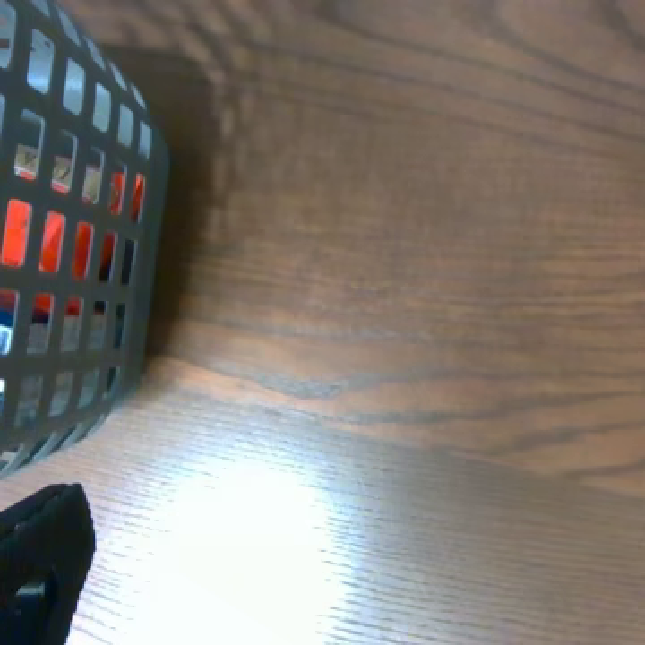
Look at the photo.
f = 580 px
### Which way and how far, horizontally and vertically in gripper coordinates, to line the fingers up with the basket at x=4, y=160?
To center the basket at x=4, y=160 on the tool axis, the gripper moves 15.1 centimetres left and 3.6 centimetres up.

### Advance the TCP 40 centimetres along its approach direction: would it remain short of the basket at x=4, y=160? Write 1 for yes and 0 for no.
0

